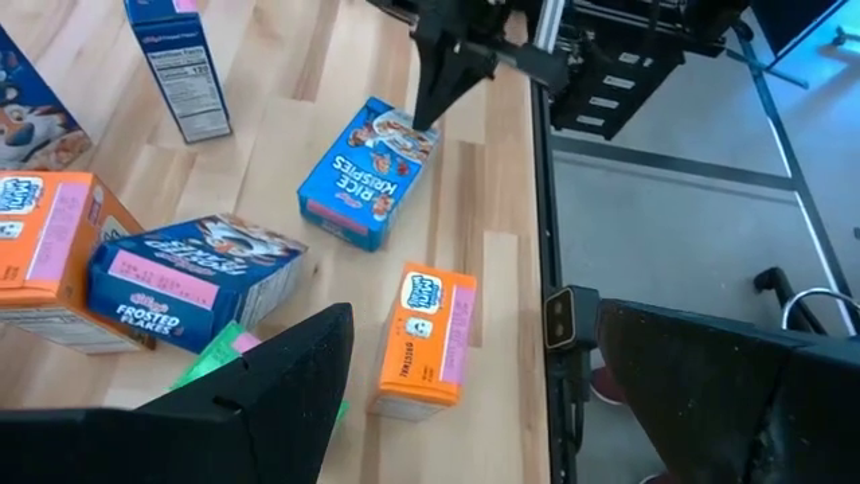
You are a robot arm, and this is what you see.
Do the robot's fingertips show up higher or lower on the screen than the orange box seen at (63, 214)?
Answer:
In the picture, the robot's fingertips appear lower than the orange box seen at (63, 214).
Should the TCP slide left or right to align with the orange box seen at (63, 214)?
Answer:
My answer: left.
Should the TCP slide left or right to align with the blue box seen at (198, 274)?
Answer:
My answer: left.
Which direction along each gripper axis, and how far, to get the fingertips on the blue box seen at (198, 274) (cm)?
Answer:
Move the gripper 13.2 cm left, 3.5 cm down and 10.8 cm forward.
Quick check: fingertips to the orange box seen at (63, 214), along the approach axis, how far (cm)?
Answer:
11.2 cm.
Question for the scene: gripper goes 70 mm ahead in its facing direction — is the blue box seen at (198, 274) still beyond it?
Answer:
Yep
